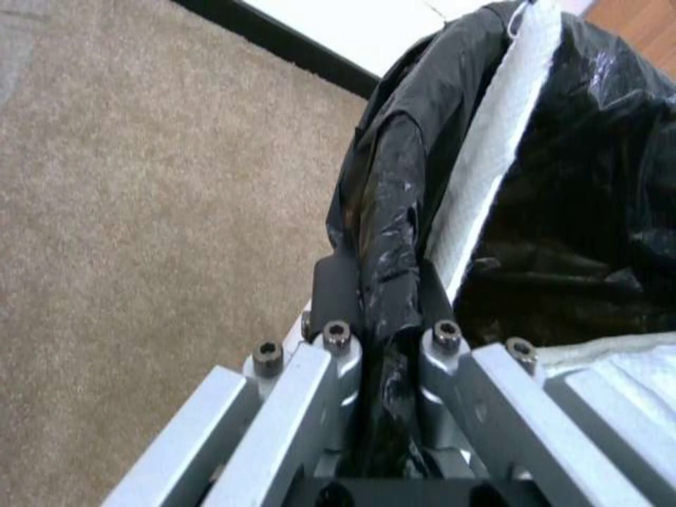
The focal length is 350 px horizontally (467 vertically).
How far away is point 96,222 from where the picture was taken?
0.417m

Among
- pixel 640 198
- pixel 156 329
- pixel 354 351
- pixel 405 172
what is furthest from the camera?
pixel 156 329

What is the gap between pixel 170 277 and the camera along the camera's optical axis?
17.29 inches

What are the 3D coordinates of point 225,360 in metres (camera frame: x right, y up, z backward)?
(-0.145, -0.103, -0.441)

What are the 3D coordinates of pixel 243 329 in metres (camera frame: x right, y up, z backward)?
(-0.129, -0.077, -0.467)

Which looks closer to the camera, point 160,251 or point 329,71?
point 160,251

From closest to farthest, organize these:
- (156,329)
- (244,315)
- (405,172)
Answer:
(405,172) < (156,329) < (244,315)

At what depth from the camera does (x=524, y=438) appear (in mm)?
70

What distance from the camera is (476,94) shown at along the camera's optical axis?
5.80 inches

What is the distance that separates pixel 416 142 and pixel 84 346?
1.319 ft

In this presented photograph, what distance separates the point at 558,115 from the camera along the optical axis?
17.2cm

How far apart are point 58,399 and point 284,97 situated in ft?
1.630

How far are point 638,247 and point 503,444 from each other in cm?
17.4

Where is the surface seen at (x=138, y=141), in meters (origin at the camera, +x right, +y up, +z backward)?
(-0.282, 0.119, -0.481)

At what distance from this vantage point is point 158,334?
408mm

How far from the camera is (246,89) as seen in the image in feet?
2.031

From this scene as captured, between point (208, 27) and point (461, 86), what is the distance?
24.32 inches

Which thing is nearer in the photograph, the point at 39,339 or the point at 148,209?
the point at 39,339

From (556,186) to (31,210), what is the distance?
511 mm

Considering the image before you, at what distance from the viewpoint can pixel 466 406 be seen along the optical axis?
89 mm

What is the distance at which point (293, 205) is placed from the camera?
58.5 centimetres

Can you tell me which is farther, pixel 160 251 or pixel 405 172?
pixel 160 251

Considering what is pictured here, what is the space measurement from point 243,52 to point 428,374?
2.181 feet
